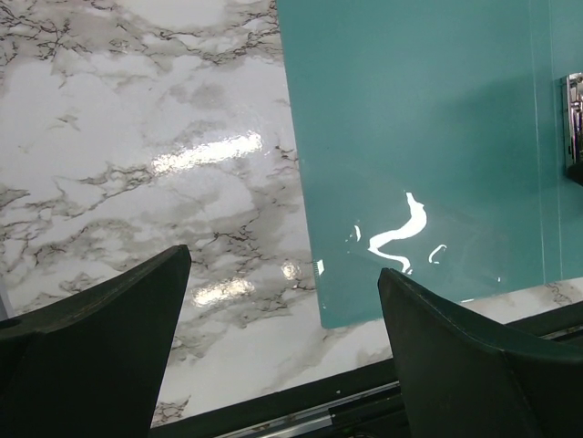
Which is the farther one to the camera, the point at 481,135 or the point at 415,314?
the point at 481,135

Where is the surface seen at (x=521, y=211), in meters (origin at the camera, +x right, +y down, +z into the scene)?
(0.224, -0.012, 0.348)

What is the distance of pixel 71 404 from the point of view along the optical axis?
7.4 cm

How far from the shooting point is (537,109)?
33.7 cm

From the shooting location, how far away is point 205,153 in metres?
0.301

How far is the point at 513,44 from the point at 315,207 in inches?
9.36

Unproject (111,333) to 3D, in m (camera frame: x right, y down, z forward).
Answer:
(-0.046, 0.028, 0.089)

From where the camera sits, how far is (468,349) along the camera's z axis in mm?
72

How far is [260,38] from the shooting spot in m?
0.296

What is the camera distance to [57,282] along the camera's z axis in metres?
0.296

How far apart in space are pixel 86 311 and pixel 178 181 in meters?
0.225

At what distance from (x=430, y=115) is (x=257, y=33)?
0.168 m

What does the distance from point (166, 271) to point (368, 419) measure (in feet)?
1.005

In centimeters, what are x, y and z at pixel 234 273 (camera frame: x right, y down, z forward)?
(-5.3, 4.4, 31.7)

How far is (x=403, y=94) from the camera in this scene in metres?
0.318

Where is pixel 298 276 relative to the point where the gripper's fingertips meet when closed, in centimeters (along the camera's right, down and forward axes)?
(1.0, 3.0, 17.6)

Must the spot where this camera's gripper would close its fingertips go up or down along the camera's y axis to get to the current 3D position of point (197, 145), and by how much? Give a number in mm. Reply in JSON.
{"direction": "up", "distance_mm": 84}

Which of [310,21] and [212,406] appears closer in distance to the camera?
[310,21]

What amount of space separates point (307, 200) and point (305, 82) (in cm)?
10.1

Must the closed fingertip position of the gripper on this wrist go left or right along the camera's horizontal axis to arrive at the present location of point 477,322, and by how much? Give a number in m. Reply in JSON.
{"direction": "right", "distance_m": 0.049}

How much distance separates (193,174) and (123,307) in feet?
0.716

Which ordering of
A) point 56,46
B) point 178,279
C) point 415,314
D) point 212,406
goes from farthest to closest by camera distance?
point 212,406, point 56,46, point 178,279, point 415,314

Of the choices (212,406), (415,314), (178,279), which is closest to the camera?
(415,314)

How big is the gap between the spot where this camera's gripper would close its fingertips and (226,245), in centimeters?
17.2

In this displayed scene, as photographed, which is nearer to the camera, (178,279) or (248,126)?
(178,279)

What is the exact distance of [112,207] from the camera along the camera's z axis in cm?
29.5

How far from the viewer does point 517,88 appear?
0.332 metres
